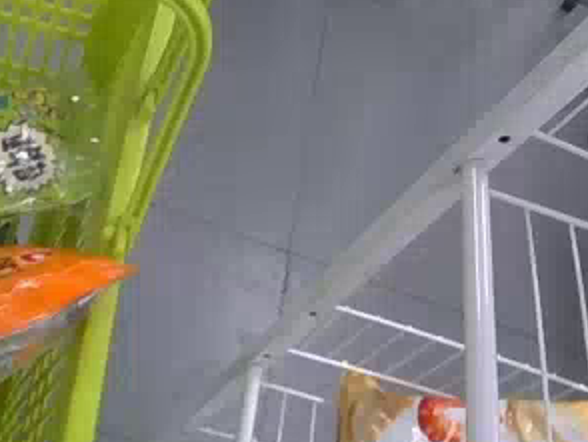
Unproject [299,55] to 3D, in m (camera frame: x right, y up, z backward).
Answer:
(0.010, 0.368, -1.721)

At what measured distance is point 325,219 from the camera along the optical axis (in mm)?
1516

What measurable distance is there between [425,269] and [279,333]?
3.513ft

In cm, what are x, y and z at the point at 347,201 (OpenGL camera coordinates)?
(10.3, 4.1, -155.7)

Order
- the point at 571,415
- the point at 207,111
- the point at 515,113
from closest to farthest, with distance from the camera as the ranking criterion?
the point at 515,113 → the point at 571,415 → the point at 207,111

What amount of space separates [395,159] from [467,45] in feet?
1.634

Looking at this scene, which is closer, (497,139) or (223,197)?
(497,139)

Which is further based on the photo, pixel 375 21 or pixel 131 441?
pixel 375 21

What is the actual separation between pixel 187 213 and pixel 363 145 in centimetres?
44.3

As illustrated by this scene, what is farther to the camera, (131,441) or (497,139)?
(131,441)

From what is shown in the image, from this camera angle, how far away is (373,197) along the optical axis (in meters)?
1.591

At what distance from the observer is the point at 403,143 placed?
1.705 meters

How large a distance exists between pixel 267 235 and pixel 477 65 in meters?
0.834

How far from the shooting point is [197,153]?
147.6cm

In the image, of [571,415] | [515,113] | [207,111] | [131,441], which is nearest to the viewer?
[515,113]

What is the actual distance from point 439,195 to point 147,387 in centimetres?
93.6

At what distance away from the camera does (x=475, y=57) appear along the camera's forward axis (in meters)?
1.970

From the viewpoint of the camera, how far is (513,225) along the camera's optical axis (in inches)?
68.42

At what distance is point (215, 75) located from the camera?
62.75 inches

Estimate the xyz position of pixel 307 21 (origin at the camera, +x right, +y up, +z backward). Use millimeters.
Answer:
(29, 461, -1786)

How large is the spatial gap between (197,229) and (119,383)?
0.310m

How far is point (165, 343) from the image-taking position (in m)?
1.266

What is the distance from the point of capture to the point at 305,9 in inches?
71.21
